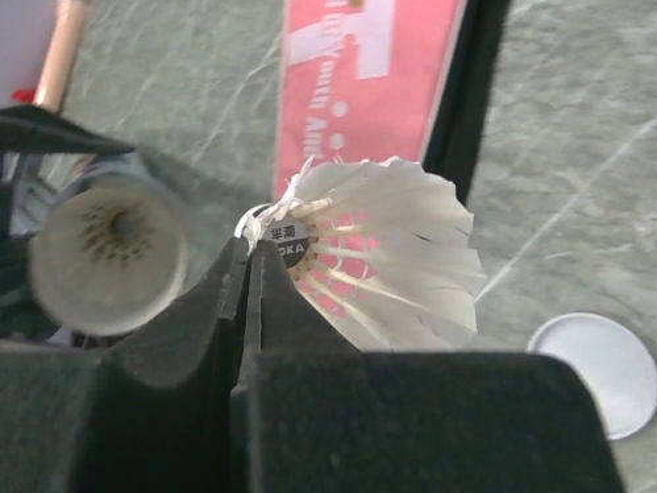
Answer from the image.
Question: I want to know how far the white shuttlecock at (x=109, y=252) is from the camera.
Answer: 9.9 inches.

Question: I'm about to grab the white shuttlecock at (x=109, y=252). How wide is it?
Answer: 2.6 inches.

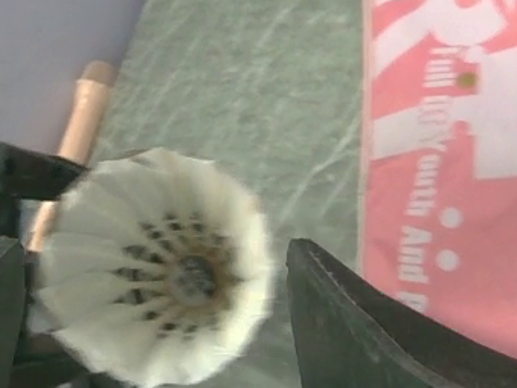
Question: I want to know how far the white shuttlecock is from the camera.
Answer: 7.4 inches.

